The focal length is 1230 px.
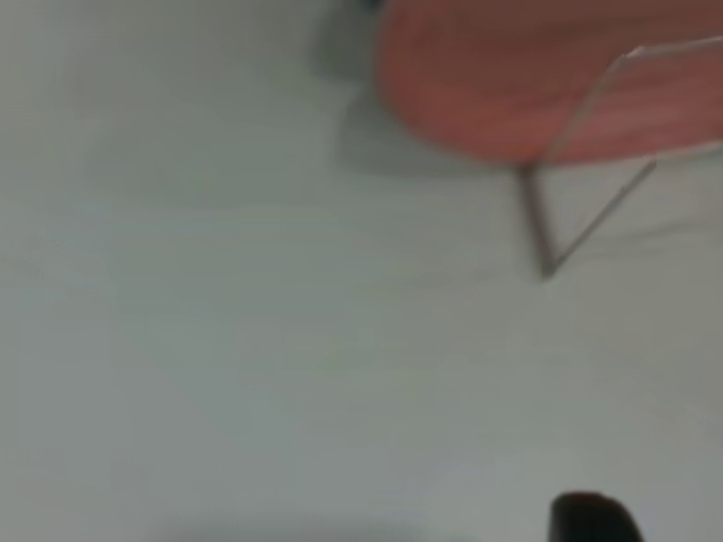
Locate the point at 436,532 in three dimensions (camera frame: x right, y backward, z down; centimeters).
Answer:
(2.6, -43.2, 9.2)

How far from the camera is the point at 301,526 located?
0.43m

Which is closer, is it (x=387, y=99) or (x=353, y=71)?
(x=387, y=99)

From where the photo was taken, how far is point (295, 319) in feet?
1.48

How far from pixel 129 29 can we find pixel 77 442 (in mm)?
161

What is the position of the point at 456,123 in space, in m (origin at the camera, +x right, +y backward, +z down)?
(0.033, -0.426, -0.051)

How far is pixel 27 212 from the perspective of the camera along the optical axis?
0.46 meters

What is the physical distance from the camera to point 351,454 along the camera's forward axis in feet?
1.44

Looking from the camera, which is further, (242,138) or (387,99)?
(242,138)

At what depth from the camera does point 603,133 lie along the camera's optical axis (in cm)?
44.9

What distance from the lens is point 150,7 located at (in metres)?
0.48

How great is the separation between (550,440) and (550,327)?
4.2 centimetres

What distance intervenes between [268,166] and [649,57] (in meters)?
0.14

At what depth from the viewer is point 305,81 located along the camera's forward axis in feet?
1.56

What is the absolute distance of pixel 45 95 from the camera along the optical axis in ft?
1.56

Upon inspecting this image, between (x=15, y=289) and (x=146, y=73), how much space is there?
96 millimetres

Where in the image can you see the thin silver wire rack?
[667, 140]
